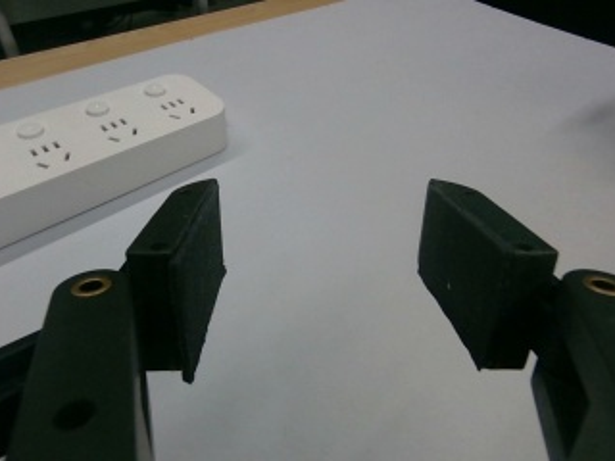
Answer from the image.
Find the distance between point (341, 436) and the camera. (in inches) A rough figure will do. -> ~7 inches
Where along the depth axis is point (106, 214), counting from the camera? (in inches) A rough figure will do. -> ~10 inches
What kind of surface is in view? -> A plain, pale grey or white tabletop.
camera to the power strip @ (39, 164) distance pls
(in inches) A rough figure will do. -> ~9 inches
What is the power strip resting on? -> The power strip is resting on the pale tabletop.
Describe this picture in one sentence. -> Two black gripper fingers are held open over a pale tabletop, with a white power strip lying on the left.
